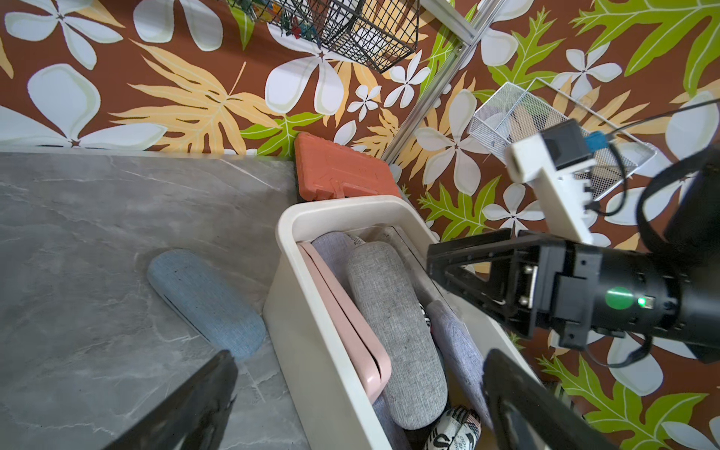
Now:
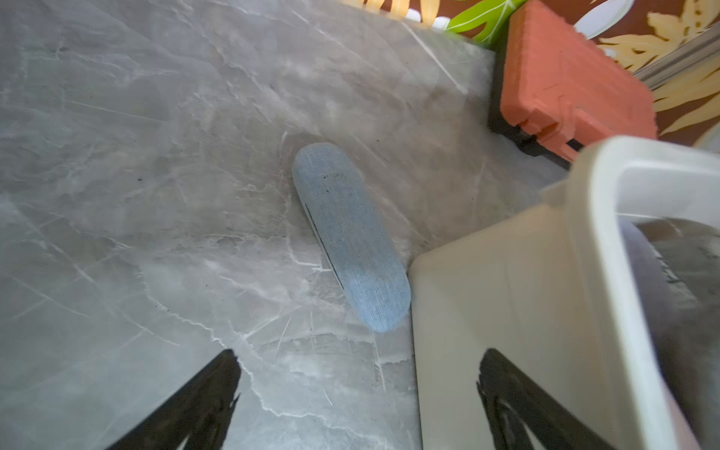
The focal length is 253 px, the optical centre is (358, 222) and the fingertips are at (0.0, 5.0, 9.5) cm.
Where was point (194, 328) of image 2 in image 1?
[74, 429]
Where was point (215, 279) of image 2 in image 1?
[88, 382]
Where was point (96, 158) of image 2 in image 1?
out of view
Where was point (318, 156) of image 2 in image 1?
[167, 260]
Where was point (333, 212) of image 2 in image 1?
[187, 291]
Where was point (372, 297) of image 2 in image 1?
[231, 335]
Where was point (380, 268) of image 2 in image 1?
[233, 315]
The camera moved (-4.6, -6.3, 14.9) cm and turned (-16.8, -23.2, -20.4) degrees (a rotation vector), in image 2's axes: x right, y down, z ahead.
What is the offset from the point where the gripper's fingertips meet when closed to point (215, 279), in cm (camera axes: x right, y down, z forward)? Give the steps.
Same point in image 1: (88, 382)
Lens distortion: small, but non-square pixels can throw off triangulation
Depth: about 19.7 cm
Right of the camera: about -11.2 cm
Down from the camera: about 4.2 cm
Offset = (right, down, depth) - fingertips = (-11.2, 4.2, 19.7) - (0.0, 5.0, 9.5) = (-11.2, -0.8, 10.2) cm
Between the fingers? no
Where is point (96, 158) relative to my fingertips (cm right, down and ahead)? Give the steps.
Same point in image 1: out of view, so can't triangulate
Depth: about 18.9 cm
Right of the camera: about -19.6 cm
Down from the camera: about -4.5 cm
Offset = (right, down, depth) - fingertips = (-19.6, -4.5, 18.9) - (0.0, 5.0, 9.5) = (-19.6, -9.5, 9.4) cm
Between the fingers? no
